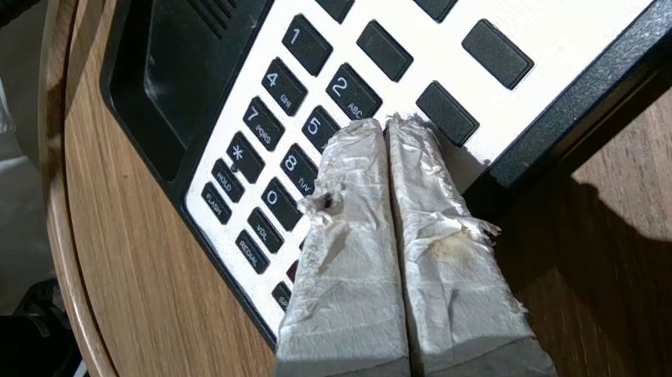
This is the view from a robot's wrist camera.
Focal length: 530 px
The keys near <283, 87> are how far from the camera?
Approx. 14.8 cm.
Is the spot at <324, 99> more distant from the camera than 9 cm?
Yep.
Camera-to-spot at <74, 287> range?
Approx. 33.0 cm.
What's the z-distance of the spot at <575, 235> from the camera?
Approx. 15.0 cm.
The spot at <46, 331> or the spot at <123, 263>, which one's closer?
The spot at <123, 263>.
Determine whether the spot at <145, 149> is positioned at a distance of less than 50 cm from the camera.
Yep.
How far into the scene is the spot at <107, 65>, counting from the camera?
Approx. 21.8 cm.
